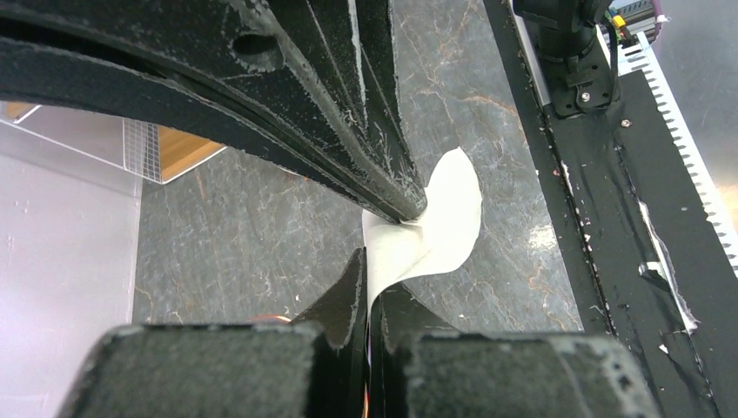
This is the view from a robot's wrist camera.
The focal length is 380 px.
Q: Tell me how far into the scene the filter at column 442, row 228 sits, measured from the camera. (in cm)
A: 11.8
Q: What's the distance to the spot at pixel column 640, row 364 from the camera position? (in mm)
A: 368
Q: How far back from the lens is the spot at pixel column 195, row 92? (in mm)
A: 69
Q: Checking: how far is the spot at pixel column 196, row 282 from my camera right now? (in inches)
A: 24.7
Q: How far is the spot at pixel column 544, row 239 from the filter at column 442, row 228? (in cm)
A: 36.2
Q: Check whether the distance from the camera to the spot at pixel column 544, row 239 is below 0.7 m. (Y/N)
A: Y.
